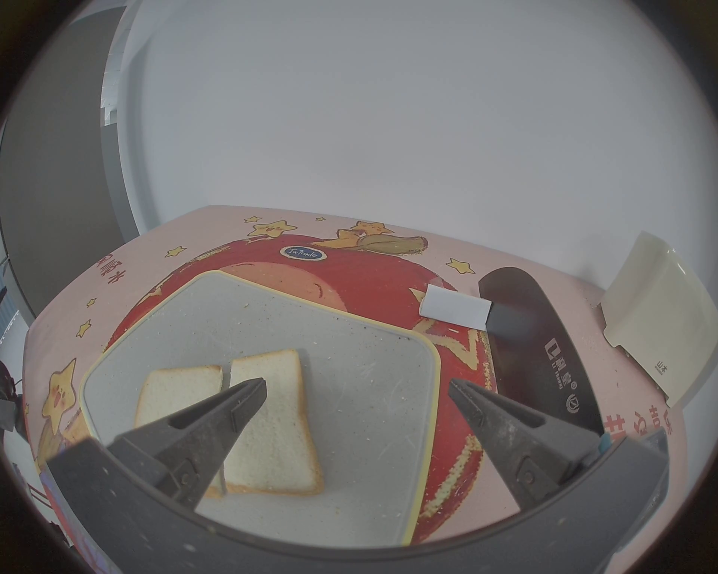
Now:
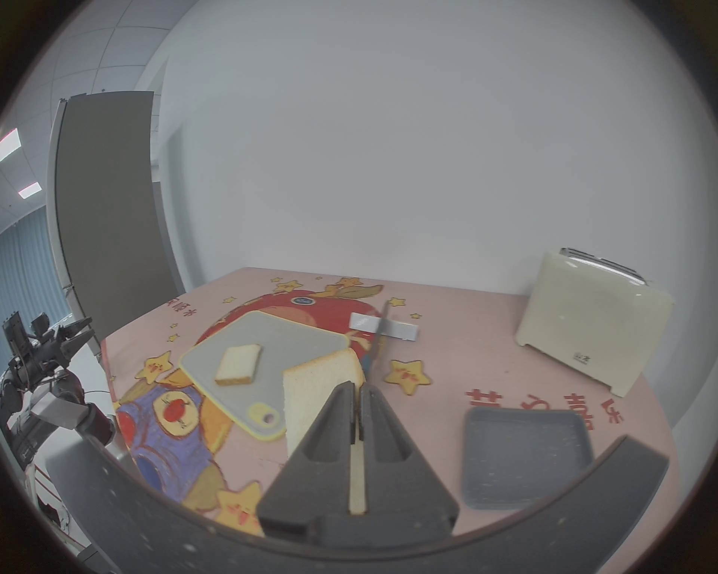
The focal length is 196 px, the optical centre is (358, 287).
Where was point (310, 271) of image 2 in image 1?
[306, 209]
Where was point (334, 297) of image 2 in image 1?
[357, 250]
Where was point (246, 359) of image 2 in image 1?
hidden
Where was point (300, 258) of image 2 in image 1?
[291, 189]
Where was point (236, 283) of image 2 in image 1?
[192, 226]
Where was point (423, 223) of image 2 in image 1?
[497, 157]
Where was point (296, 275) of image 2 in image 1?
[285, 214]
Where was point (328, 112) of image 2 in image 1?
out of view
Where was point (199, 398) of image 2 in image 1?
out of view
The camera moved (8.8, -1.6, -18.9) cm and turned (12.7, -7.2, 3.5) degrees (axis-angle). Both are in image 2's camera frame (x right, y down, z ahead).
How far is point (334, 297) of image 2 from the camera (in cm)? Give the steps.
Same point in image 1: (357, 250)
Lens distortion: small
With the camera's turn undone = (357, 250) rotated by (-12.7, 7.2, -3.5) degrees = (381, 293)
Disparity in x = 381 - 334 = 47 px
Pixels from centre = 381 - 358 = 23 px
Depth = (focal length · move right - pixels from centre · move ahead) / disparity = (196 · 8.8 - 23 · (-18.9)) / 47 = (1724.8 - (-434.7)) / 47 = 2159.5 / 47 = 45.9 cm
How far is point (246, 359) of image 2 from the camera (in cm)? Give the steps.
Same point in image 1: hidden, so can't triangulate
Depth ≈ 25.9 cm
